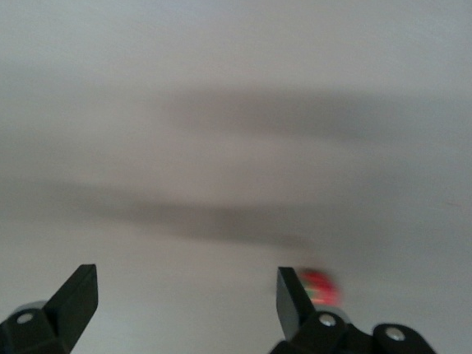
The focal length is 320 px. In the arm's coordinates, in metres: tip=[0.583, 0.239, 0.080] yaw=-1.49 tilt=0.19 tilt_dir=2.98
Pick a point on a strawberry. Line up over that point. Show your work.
Strawberry: at (321, 286)
Spot straight below the gripper: (201, 198)
Error right in the picture: about 0.097 m
Error up in the picture: about -0.072 m
Picture right, in the arm's axes = (cos(yaw), sin(yaw)) = (cos(-1.49), sin(-1.49)) = (0.081, -0.997)
Picture up, in the arm's axes = (-sin(yaw), cos(yaw)) = (0.997, 0.081)
Move = error right * picture right + error up * picture up = 0.097 * (0.081, -0.997) + (-0.072) * (0.997, 0.081) = (-0.064, -0.103) m
New position = tip + move = (0.583, 0.239) + (-0.064, -0.103) = (0.519, 0.136) m
Length of the move = sqrt((-0.064)^2 + (-0.103)^2) = 0.121 m
Lined up before the move (within 0.02 m)? 0.121 >= 0.02, so no
